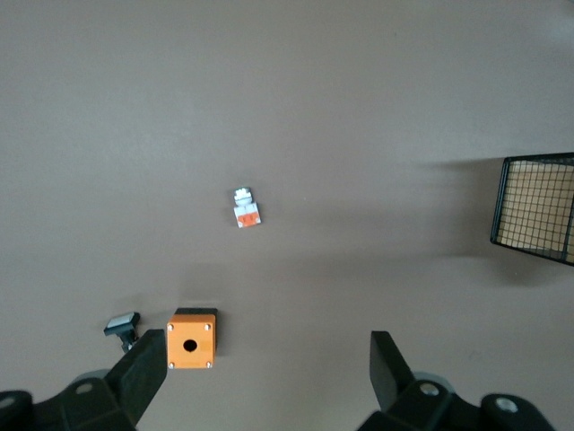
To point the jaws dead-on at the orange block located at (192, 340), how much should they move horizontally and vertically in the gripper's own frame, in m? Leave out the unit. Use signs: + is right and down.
(-0.149, 0.169)
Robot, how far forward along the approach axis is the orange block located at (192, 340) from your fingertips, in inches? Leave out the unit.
15.2
